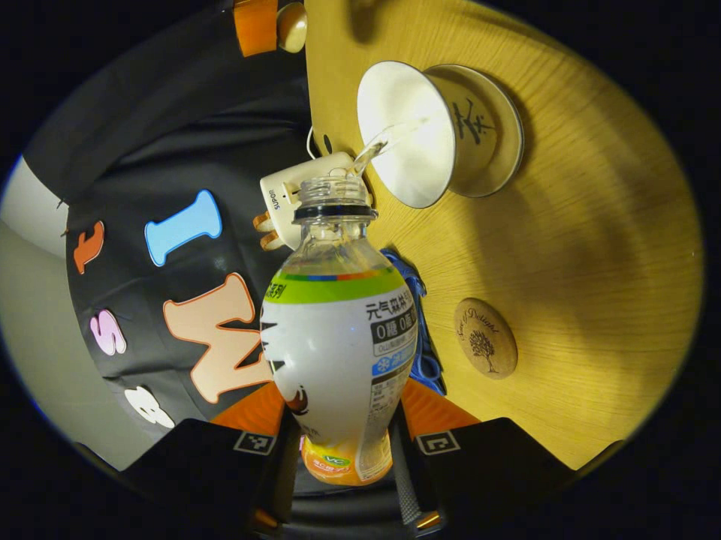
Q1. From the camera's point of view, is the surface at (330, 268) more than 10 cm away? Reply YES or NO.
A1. NO.

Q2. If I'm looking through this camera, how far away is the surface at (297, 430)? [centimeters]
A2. About 8.4 cm.

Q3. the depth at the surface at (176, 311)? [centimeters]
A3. About 57.9 cm.

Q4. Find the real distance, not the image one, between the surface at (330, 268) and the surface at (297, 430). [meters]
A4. About 0.086 m.

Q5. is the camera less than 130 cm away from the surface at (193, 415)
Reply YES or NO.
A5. YES.

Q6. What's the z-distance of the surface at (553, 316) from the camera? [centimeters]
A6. About 12.3 cm.

